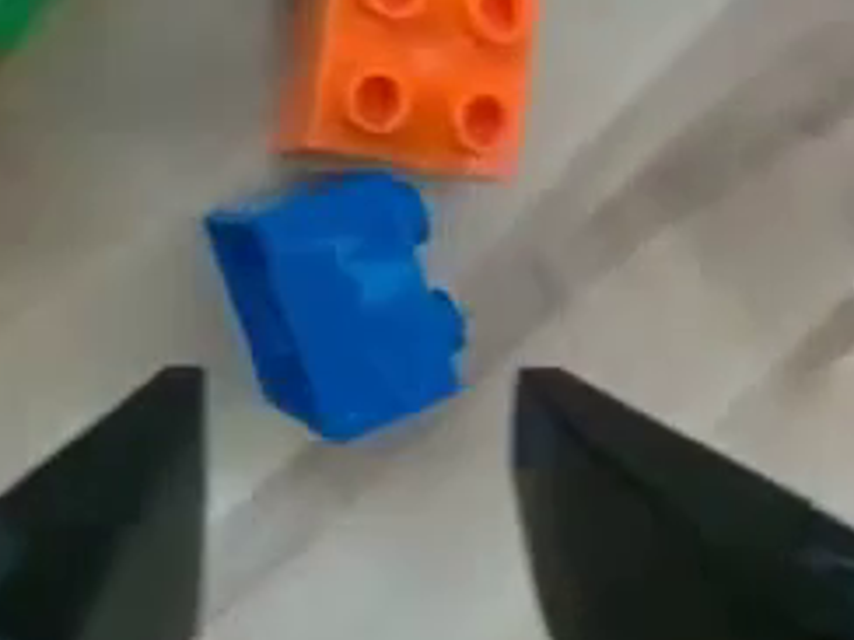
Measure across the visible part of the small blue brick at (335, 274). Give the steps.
True size: about 3.5 cm
Edges: (304, 184), (389, 428)
Size in the image = sqrt((389 - 304)^2 + (428 - 184)^2) = 258 px
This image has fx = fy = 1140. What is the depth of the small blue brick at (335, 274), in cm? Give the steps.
Depth = focal length * true size / size in the image = 1140 * 3.5 / 258 = 15.5 cm
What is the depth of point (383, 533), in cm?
18.3
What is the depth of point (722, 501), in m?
0.076
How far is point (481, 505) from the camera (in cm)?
18.7
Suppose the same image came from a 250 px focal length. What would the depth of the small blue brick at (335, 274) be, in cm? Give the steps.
Depth = focal length * true size / size in the image = 250 * 3.5 / 258 = 3.4 cm
